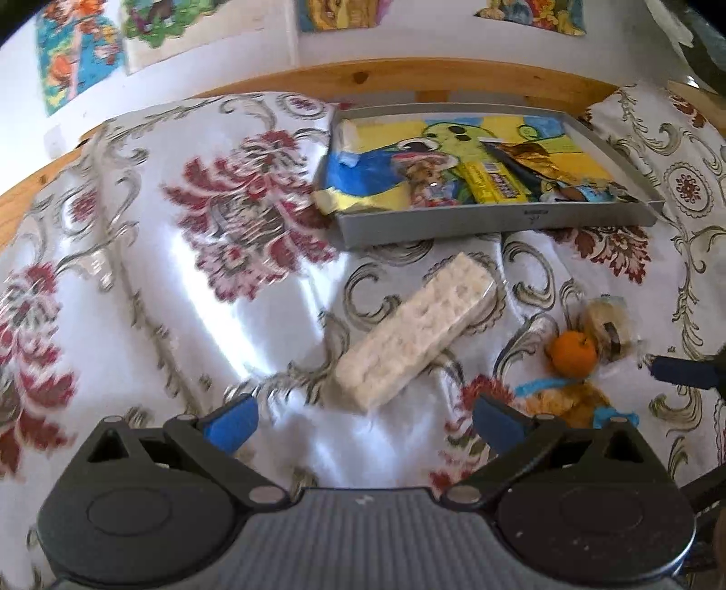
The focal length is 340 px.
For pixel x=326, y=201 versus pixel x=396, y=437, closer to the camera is pixel x=396, y=437.
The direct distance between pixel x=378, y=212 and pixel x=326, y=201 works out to 5 cm.
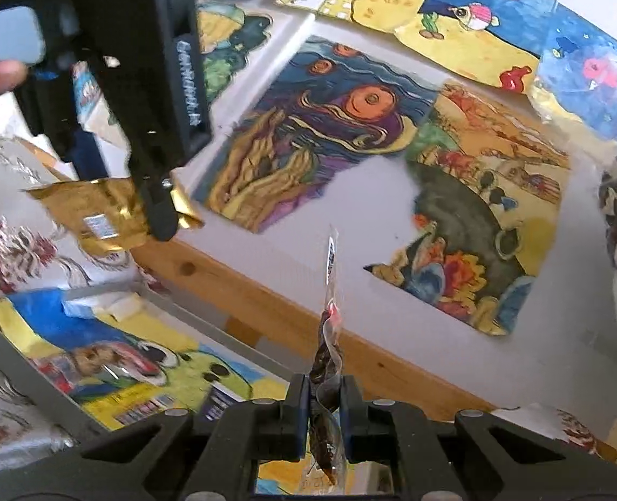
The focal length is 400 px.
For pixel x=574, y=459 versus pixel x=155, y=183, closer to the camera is pixel x=574, y=459.
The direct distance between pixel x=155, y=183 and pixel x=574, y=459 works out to 17 cm.
